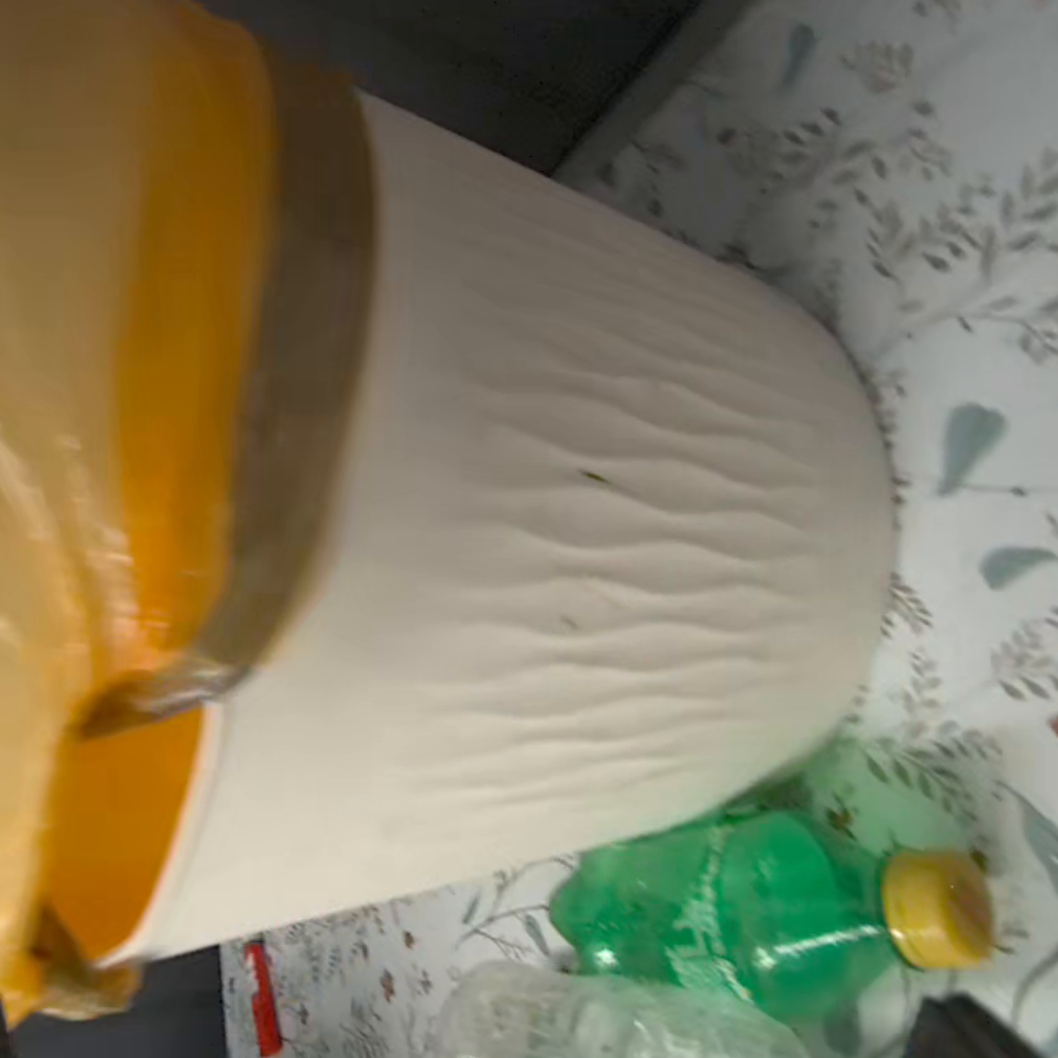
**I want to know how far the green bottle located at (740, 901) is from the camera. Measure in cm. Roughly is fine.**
29 cm.

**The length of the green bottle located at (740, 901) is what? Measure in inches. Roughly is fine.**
6 in.

